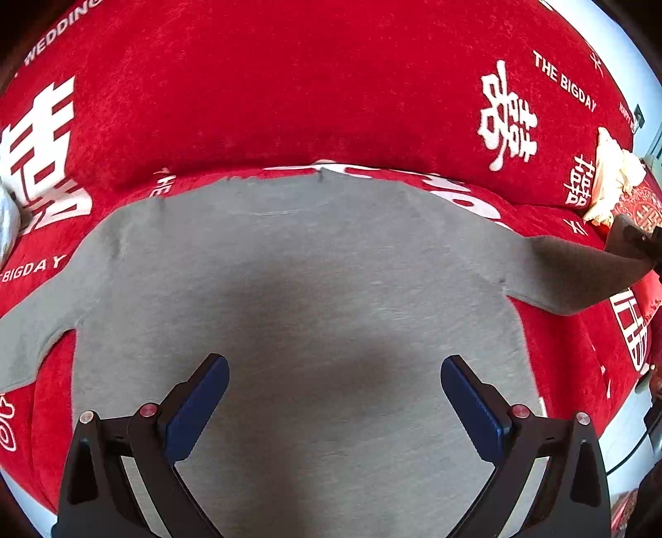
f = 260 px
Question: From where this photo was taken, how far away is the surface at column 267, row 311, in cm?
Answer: Maybe 18.7 cm.

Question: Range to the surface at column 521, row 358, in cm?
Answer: Somewhere near 18.0 cm.

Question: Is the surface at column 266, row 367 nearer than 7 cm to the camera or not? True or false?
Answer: False.

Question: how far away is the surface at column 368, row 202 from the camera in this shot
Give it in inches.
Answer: 11.2 in or so.

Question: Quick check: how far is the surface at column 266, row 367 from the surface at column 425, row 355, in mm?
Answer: About 116 mm.

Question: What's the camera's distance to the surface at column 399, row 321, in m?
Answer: That's 0.195 m.

